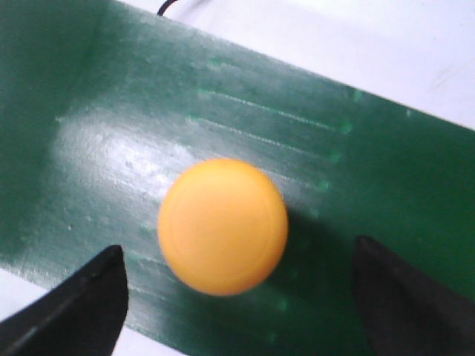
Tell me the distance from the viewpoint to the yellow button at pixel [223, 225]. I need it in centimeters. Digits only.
11.4
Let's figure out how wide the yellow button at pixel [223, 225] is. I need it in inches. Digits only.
1.6
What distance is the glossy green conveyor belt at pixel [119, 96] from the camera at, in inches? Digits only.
7.4
